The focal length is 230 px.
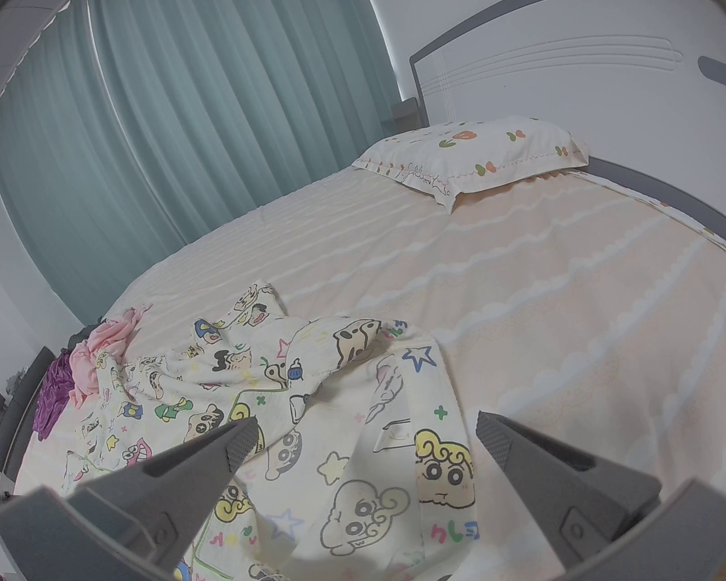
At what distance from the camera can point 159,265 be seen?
3.510ft

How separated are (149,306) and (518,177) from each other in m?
0.99

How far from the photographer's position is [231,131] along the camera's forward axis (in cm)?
111.3

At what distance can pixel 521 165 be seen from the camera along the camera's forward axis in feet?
1.22

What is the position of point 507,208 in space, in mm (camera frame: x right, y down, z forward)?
(224, -129, 321)

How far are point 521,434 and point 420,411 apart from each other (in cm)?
7.2

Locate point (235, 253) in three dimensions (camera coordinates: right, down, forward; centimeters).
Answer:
(-35.0, -10.4, 59.3)

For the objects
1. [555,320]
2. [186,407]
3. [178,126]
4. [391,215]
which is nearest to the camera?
[555,320]

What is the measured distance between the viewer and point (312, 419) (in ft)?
0.52

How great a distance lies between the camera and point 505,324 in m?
0.17

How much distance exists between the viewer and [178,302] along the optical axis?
1.539 feet

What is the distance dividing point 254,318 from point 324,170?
138.5 cm

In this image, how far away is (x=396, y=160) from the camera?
607 millimetres

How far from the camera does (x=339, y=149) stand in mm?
1352

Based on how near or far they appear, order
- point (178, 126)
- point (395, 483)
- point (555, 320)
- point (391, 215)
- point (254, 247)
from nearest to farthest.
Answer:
point (395, 483)
point (555, 320)
point (391, 215)
point (254, 247)
point (178, 126)

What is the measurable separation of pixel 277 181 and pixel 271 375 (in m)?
1.46

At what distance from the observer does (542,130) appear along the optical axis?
1.204ft

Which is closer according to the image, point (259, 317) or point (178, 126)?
point (259, 317)

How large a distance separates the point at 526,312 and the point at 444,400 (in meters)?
0.11

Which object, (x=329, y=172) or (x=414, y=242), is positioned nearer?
(x=414, y=242)

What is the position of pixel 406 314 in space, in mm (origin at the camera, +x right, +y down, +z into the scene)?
(42, 23, 221)

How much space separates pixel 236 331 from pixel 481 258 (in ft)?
1.00

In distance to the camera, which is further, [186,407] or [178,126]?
[178,126]
